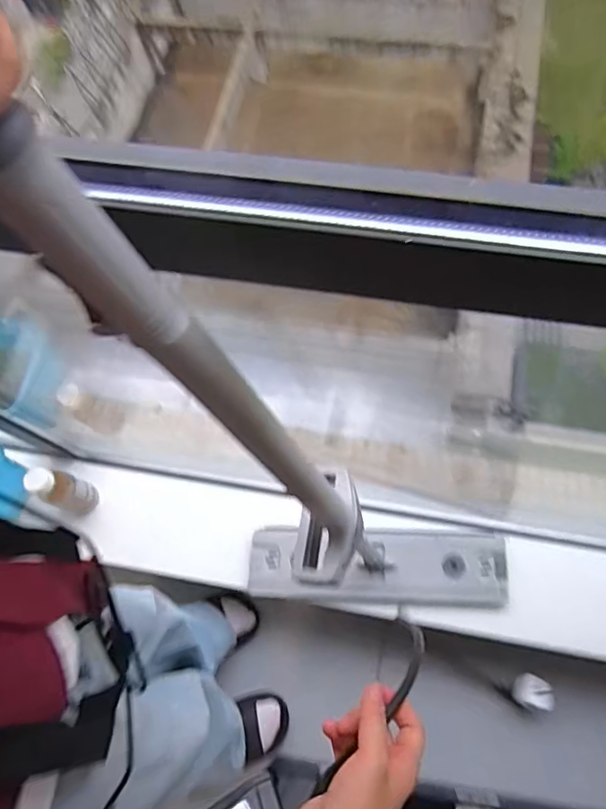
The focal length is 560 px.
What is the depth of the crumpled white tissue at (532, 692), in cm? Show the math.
Edges: (510, 694), (554, 694)
True span ≈ 7.6 cm
Span in the image = 554 - 510 = 44 px
Depth = focal length * true span / span in the image = 560 * 7.6 / 44 = 96.7 cm
